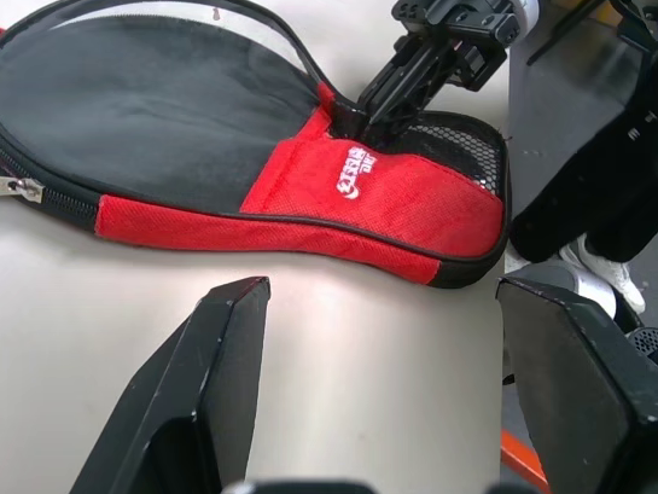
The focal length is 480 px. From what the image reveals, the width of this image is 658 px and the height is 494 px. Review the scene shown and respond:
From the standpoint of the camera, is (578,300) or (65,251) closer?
(578,300)

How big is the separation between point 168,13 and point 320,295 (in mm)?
198

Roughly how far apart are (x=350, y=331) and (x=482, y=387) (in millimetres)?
60

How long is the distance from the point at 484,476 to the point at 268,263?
0.399ft

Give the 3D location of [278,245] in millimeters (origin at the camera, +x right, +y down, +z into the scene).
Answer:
(-22, 0, 208)

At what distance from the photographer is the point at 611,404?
62mm

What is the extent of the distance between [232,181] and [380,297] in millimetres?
84

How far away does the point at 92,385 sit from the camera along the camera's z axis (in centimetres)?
16.8

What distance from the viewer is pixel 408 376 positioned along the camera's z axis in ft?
0.643

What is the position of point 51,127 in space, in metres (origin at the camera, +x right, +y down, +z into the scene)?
(-0.120, -0.052, 0.212)

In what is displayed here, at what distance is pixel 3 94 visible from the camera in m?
0.215

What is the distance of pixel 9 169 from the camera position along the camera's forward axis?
19.9 cm

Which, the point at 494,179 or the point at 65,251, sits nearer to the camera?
the point at 65,251

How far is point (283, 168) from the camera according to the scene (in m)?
0.221

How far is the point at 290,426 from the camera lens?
0.571ft

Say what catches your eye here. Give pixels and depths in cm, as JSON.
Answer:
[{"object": "case", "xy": [202, 141], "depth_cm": 22.9}]

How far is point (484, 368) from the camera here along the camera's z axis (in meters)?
0.205
